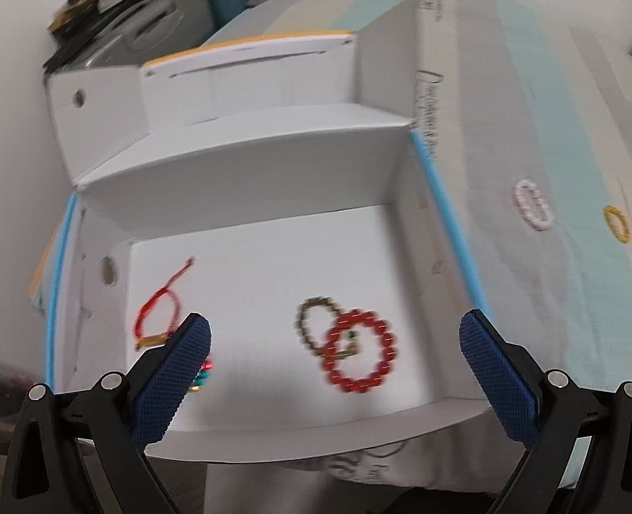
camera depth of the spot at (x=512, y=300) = 28.8cm
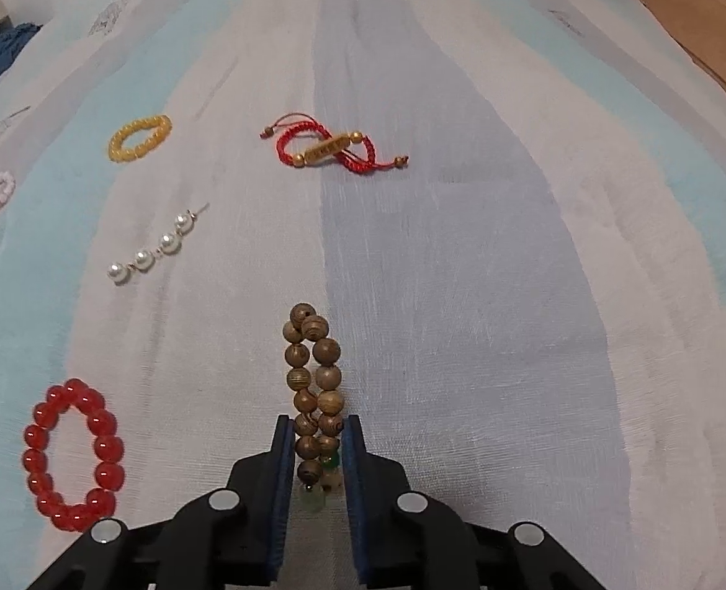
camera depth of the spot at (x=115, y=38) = 52.3cm
